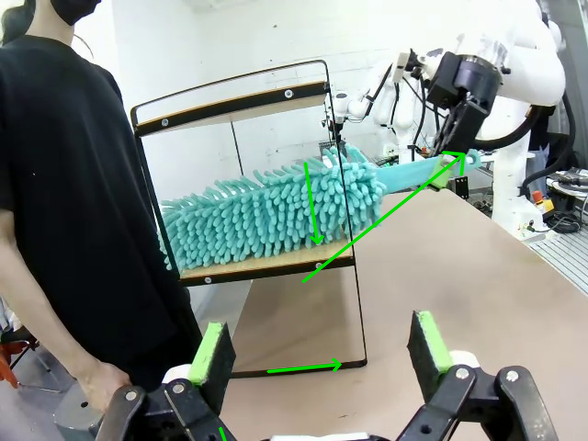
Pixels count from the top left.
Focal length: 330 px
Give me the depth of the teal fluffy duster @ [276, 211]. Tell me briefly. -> About 37.5 centimeters.
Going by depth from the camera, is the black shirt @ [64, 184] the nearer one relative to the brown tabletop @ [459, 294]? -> Yes.
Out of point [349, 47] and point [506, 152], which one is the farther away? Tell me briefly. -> Point [349, 47] is the more distant one.
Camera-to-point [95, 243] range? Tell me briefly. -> It's 46.1 centimeters away.
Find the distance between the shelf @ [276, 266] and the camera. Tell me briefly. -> 35.4 centimeters.
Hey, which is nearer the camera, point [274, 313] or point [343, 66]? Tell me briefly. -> Going with point [274, 313].
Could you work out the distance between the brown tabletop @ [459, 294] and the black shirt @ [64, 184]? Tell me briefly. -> Straight line: 64.8 centimeters.
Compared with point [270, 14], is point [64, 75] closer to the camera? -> Yes.
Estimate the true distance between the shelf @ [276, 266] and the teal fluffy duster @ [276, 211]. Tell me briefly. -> They're about 6.3 centimeters apart.
